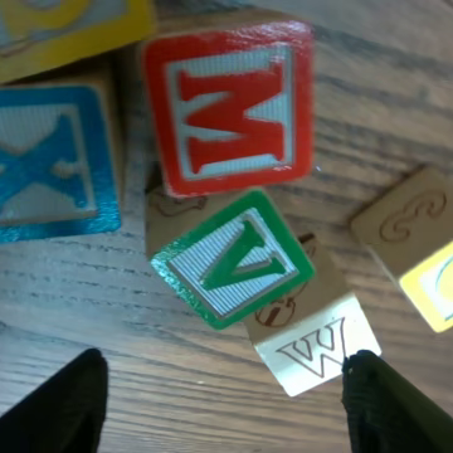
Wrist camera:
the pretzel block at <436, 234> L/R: Right
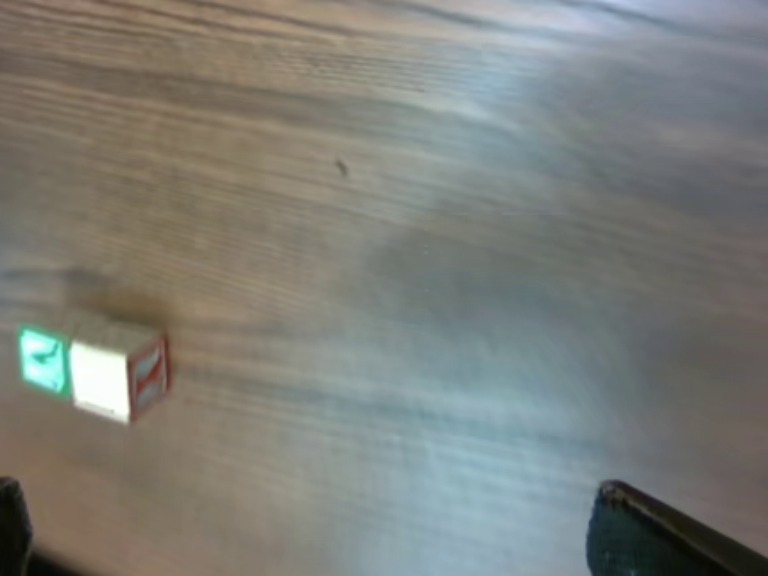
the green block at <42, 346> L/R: Left
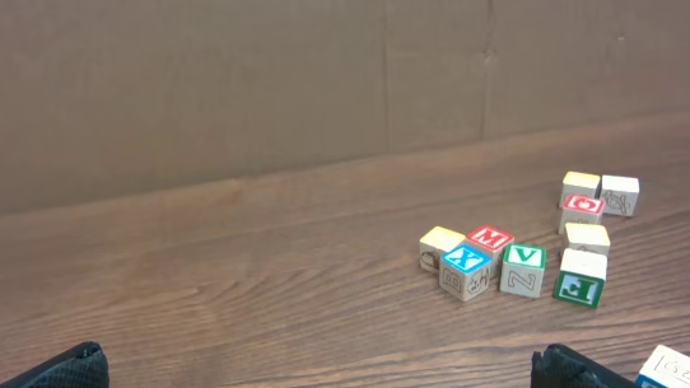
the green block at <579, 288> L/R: Right
